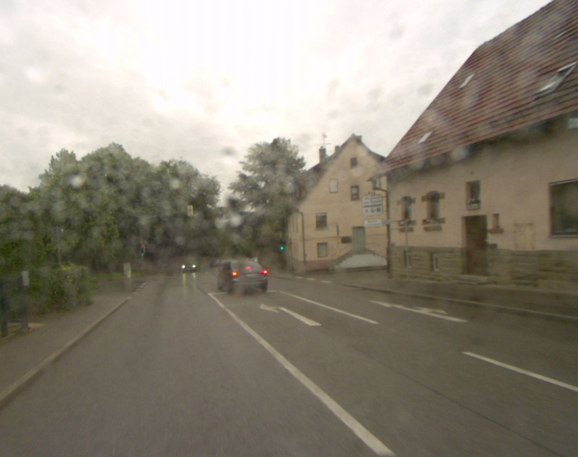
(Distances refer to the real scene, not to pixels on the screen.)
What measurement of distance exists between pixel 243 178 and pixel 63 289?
56.3 metres

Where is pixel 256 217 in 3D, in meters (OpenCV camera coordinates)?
(-5.39, -1.62, 65.11)

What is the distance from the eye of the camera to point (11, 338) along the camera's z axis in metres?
7.60

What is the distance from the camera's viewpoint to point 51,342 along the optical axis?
7.65 meters

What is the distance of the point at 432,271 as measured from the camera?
2106 cm

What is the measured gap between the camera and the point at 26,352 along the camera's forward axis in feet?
22.2

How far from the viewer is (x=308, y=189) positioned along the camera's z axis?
39966mm

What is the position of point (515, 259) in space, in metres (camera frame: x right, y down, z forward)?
(6.73, 1.08, 16.46)

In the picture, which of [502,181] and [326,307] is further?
[502,181]

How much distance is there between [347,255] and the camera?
39.1m

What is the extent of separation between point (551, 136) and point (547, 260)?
3.53 metres

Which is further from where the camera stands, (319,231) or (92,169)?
(92,169)

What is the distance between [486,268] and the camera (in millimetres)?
18178

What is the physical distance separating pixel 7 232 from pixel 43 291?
6.76 feet

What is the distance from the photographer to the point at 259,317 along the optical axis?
1199cm

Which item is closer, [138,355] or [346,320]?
[138,355]

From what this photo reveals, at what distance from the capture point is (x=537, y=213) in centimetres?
1571

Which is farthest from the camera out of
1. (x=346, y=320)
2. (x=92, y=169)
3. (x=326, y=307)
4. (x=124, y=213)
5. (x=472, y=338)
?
(x=124, y=213)

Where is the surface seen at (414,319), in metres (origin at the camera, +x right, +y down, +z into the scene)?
(2.85, 2.28, 11.95)

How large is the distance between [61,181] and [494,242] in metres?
29.1

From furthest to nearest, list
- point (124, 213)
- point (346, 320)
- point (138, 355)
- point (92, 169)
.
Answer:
point (124, 213) → point (92, 169) → point (346, 320) → point (138, 355)

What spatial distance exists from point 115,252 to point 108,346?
32757 millimetres

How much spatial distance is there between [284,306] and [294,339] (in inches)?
226
